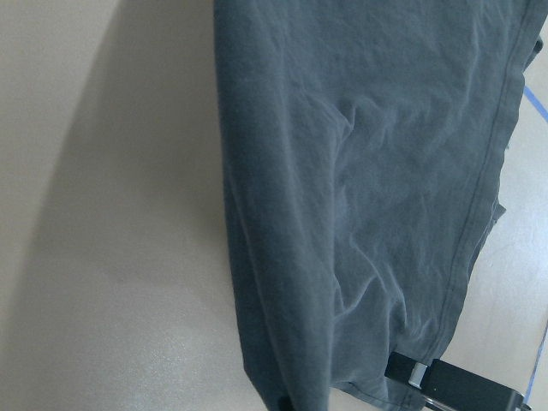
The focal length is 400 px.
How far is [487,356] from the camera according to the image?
431mm

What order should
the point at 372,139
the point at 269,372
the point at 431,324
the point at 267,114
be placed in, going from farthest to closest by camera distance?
the point at 431,324, the point at 372,139, the point at 267,114, the point at 269,372

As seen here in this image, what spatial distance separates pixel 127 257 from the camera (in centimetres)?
22.1

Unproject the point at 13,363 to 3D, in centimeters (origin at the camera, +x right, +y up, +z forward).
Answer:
(-12.9, -7.7, 19.6)

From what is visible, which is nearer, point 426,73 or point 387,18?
point 387,18

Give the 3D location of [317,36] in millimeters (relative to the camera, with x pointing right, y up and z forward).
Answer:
(29, 118, 274)

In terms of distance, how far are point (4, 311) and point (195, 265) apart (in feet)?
0.32

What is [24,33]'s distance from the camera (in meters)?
0.19

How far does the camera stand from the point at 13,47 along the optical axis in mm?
185

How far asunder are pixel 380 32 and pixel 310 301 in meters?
0.23

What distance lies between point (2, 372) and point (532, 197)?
51.5 cm

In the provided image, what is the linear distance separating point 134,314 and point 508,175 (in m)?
0.40

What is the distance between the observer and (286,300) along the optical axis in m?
0.17

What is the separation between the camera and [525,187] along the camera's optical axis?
0.45m

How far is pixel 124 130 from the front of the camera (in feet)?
0.70

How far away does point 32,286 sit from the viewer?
0.20 metres

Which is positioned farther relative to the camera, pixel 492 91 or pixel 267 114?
pixel 492 91

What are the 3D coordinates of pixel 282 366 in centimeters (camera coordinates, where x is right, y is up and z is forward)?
(0.3, -6.7, 16.8)

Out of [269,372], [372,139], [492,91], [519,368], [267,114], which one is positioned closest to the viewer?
[269,372]

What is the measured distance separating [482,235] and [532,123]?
0.16 m

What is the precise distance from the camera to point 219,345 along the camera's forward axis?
0.26 meters

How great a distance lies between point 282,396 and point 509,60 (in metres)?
0.40

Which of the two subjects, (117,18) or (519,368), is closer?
(117,18)
